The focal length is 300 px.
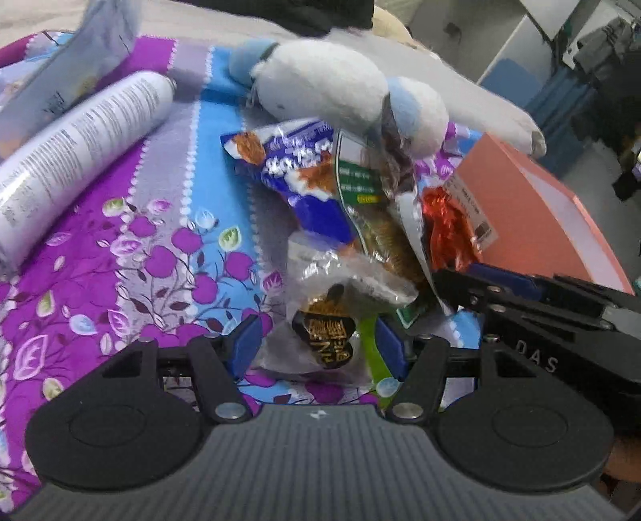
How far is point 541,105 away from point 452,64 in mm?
894

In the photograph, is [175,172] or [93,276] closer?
[93,276]

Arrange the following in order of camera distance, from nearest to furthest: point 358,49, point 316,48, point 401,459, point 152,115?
point 401,459 → point 152,115 → point 316,48 → point 358,49

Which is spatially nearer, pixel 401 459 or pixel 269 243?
pixel 401 459

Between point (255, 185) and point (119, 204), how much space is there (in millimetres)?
110

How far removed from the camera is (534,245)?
0.208 meters

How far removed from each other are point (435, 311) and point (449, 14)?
88.55 inches

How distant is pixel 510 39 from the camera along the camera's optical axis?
1243 millimetres

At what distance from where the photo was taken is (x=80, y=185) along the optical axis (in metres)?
0.151

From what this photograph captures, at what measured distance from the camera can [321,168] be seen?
0.204m

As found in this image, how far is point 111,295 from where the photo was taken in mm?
137

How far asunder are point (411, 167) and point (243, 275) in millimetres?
154

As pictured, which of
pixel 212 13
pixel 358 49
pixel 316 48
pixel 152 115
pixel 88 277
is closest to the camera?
pixel 88 277

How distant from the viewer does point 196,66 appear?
256mm

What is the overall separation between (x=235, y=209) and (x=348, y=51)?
0.200 metres

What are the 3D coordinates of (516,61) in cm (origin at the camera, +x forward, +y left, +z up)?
(139.3, -133.0, 128.9)

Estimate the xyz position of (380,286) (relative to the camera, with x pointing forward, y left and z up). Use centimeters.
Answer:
(15.8, -3.2, -1.9)

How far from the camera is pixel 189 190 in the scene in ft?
0.676

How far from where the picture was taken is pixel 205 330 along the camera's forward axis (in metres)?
0.158

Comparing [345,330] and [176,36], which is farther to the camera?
[176,36]

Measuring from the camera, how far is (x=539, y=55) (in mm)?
1358

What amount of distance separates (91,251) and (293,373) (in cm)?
14.3

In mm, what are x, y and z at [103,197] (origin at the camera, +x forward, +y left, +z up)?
(172, 155, 39)
